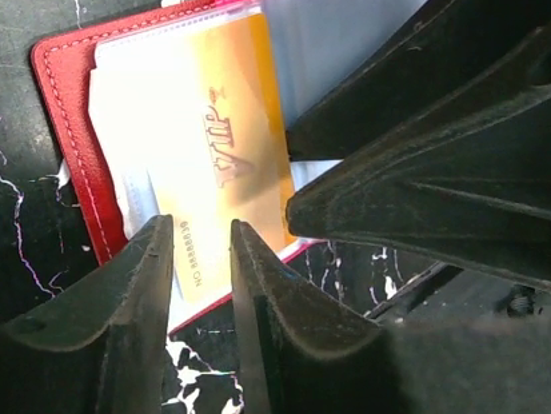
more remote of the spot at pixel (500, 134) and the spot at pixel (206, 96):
the spot at pixel (206, 96)
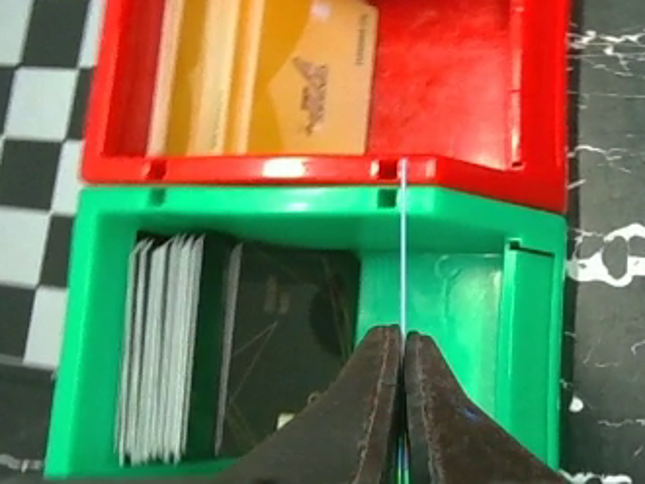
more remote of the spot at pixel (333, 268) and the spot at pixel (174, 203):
the spot at pixel (333, 268)
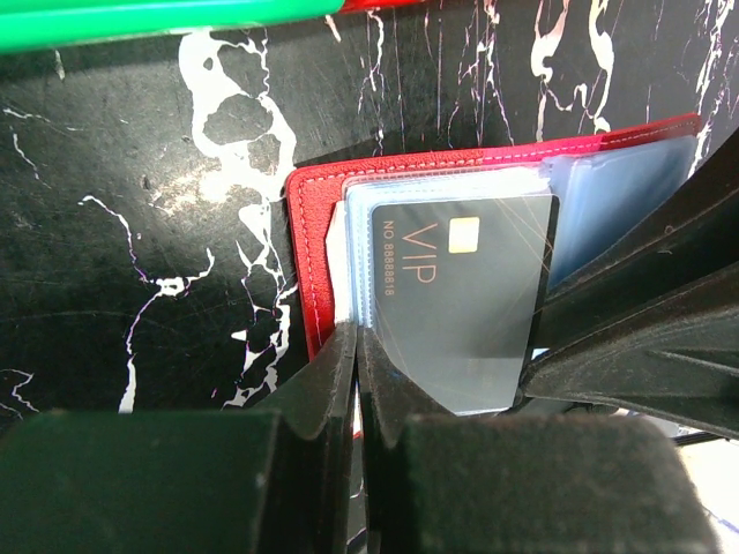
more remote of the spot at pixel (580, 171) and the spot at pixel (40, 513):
the spot at pixel (580, 171)
